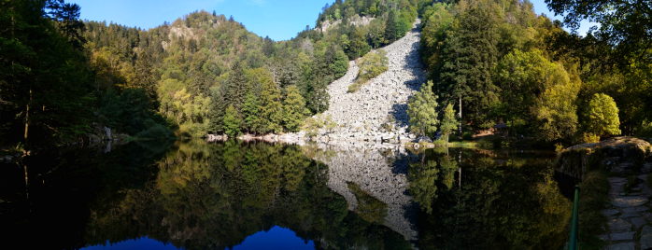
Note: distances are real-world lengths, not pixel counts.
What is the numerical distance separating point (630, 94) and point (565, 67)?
11.9m

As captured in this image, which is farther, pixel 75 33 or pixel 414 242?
pixel 75 33

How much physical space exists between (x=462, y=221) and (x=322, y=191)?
5734 millimetres

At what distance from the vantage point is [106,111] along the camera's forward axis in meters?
51.4

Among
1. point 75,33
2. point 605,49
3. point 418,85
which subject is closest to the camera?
point 605,49

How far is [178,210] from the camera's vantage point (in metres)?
10.2

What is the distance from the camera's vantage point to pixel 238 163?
22.9 meters

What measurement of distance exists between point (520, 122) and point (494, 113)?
5.26 m

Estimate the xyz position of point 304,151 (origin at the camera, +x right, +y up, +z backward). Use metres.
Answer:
(-2.02, -2.55, -34.31)

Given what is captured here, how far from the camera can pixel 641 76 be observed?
17.5m

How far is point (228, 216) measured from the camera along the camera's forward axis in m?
9.63

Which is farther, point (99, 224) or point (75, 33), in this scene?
point (75, 33)

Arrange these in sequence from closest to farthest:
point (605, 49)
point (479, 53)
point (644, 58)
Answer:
point (605, 49), point (644, 58), point (479, 53)

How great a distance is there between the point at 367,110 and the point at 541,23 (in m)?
30.5

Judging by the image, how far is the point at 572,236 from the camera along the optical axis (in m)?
3.27

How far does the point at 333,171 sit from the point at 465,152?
16.5m

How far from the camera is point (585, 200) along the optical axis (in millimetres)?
9305

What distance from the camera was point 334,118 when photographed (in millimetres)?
65562

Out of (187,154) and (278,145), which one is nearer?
(187,154)

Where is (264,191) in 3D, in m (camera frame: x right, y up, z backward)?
(-2.27, -2.47, -13.24)

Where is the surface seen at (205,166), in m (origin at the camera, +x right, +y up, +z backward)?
(-7.07, -2.45, -21.05)

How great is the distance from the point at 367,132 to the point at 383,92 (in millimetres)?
17929

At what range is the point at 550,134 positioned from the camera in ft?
93.1
